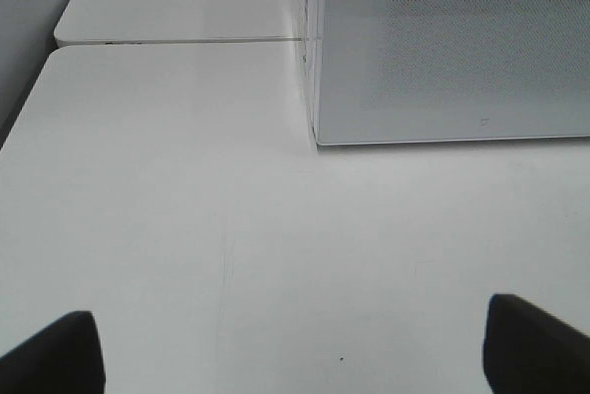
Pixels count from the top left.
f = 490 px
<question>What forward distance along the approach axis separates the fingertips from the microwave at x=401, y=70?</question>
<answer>About 384 mm along the axis.</answer>
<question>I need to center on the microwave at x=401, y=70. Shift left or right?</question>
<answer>Pretty sure it's right.</answer>
